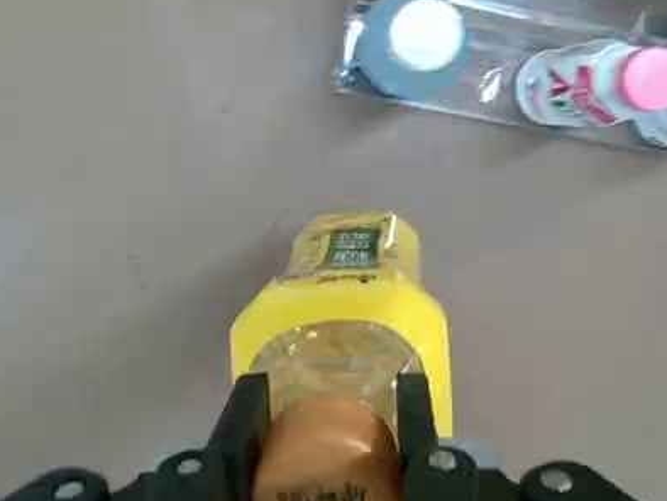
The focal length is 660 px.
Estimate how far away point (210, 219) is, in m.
0.58
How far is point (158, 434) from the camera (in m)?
0.60
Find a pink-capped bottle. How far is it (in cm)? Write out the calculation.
Pixel: (601, 82)
Endpoints: (601, 41), (601, 126)
Apparent size = 126 − 41 = 85 px
Physical size ≈ 5.8 cm
Depth = focal length × physical size ÷ apparent size = 660 × 5.8 ÷ 85 = 45.0 cm
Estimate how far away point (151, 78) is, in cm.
56.6
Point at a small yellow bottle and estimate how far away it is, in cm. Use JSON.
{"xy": [349, 320], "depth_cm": 17.8}
